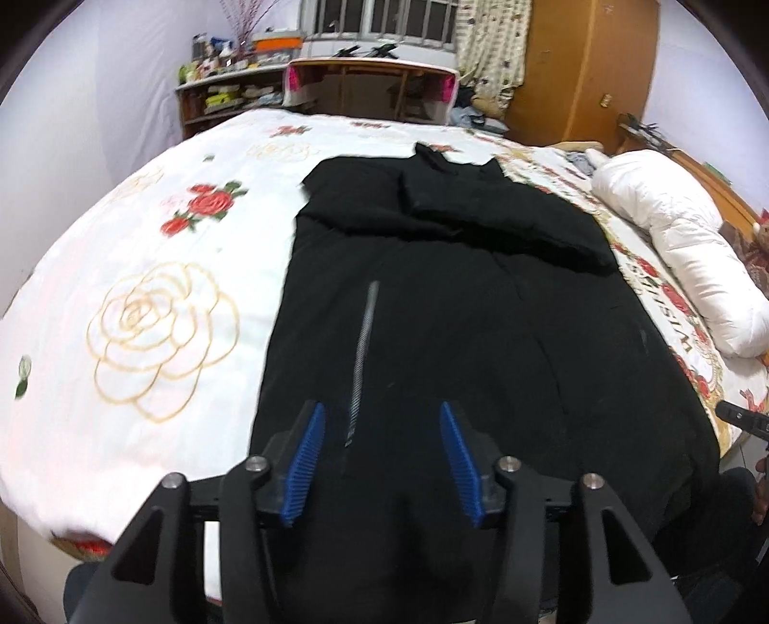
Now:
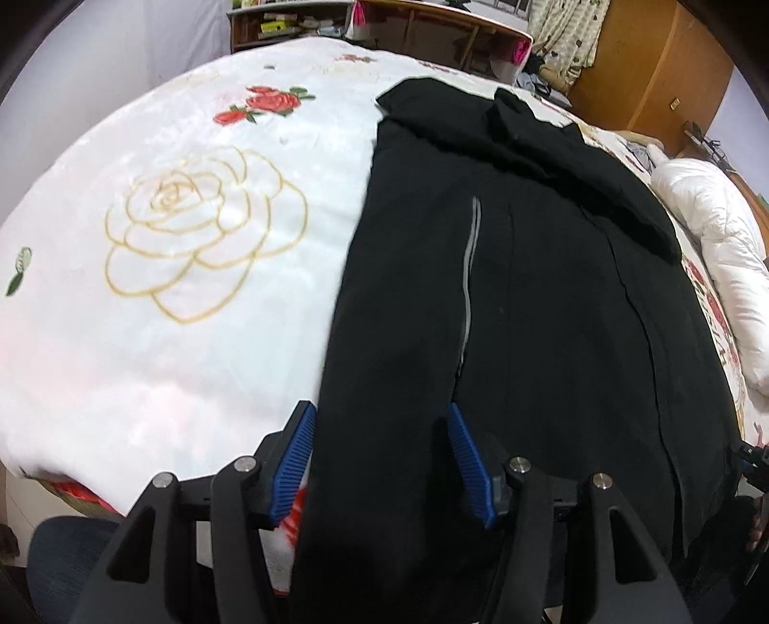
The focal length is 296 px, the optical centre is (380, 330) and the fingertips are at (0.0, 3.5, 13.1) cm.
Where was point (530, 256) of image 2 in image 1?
[424, 327]
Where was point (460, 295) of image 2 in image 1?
[351, 380]
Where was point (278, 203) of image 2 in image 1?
[216, 315]
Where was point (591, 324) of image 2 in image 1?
[485, 376]
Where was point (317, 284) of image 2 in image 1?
[248, 384]
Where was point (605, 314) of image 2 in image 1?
[502, 362]
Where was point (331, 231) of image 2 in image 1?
[256, 336]
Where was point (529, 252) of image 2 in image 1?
[423, 323]
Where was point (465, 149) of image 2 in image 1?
[370, 229]
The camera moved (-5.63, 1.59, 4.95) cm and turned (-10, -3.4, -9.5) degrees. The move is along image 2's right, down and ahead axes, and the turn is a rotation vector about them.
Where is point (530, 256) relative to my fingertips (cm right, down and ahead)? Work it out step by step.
Same point in image 1: (424, 327)
Lens distortion: too large to triangulate
Estimated depth ≈ 19.2 cm
Right of the camera ≈ 11.0 cm
Down from the camera ≈ -5.4 cm
Offset = (right, down, depth) − fingertips = (11.0, -5.4, 19.2) − (0.0, 3.5, 13.1) = (11.0, -8.9, 6.1) cm
Between the fingers? no
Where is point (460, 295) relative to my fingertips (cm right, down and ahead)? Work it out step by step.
Same point in image 1: (351, 380)
Lens distortion: small
With the camera's turn undone = (351, 380) rotated by (10, 3.4, 9.5) degrees = (365, 324)
Shift in x = 365 − 460 = -95 px
Pixels from centre = 365 − 380 = -15 px
Depth = (focal length × move right − pixels from centre × move ahead) ÷ shift = (296 × (-5.63) − (-15) × 4.95) ÷ (-95) = (-1666.48 − (-74.25)) ÷ (-95) = -1592.23 ÷ (-95) = 16.8 cm
Right of the camera ≈ 4.7 cm
Down from the camera ≈ -2.0 cm
Offset = (right, down, depth) − fingertips = (4.7, -2.0, 16.8) − (0.0, 3.5, 13.1) = (4.7, -5.5, 3.7) cm
Between the fingers? no
